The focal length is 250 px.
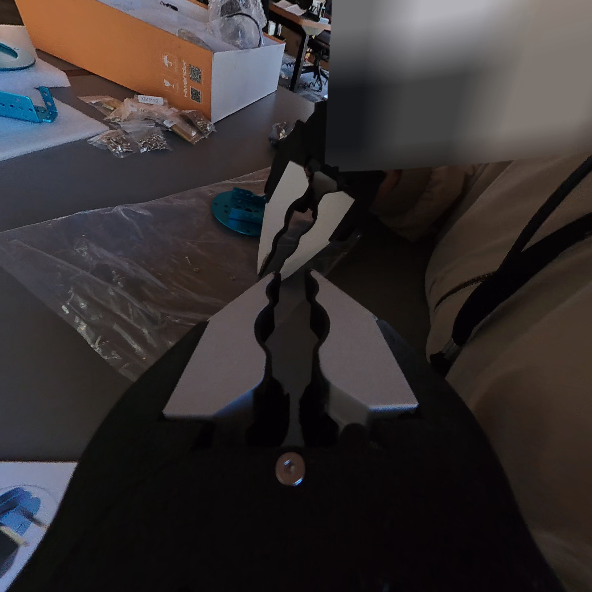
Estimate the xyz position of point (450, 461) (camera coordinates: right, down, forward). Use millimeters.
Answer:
(34, 36, 54)

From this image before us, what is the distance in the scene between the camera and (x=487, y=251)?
8.77 inches

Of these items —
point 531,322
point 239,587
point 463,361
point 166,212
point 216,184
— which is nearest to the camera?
point 239,587

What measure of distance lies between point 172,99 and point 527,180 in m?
0.460

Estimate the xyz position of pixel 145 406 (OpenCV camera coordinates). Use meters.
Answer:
(-0.039, 0.029, 0.065)

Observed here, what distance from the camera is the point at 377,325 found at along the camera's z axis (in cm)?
9.3

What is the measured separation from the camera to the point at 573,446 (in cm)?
11.9

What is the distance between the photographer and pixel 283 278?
0.231 metres

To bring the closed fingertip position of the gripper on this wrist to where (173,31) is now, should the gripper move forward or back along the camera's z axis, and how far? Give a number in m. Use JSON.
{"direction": "forward", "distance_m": 0.250}

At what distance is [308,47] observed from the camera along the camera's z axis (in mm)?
3404

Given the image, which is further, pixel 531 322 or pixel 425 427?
pixel 531 322

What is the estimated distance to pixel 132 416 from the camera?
6.3 centimetres

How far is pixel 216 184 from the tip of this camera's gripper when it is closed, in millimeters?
213

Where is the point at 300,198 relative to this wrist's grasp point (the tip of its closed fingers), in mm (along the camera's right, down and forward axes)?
(4, -70, 62)

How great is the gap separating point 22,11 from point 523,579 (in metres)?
0.676

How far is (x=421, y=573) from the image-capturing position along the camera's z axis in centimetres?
3.8

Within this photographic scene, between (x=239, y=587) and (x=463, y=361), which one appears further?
(x=463, y=361)

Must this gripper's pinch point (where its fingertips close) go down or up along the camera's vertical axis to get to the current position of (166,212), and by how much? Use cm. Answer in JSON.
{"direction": "up", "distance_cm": 6.9}

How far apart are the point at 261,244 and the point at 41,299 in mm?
159

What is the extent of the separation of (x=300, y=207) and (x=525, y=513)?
0.813 ft

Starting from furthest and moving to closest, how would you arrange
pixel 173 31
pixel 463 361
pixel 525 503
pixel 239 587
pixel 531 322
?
pixel 173 31
pixel 463 361
pixel 531 322
pixel 525 503
pixel 239 587

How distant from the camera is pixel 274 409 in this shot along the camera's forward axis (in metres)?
0.169

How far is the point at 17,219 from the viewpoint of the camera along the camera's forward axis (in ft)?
0.646

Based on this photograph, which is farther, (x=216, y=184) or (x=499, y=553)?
(x=216, y=184)

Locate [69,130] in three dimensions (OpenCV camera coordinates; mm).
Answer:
(-252, -184, 277)

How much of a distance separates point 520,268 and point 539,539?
14.4 cm

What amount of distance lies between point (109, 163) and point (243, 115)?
28.4 cm
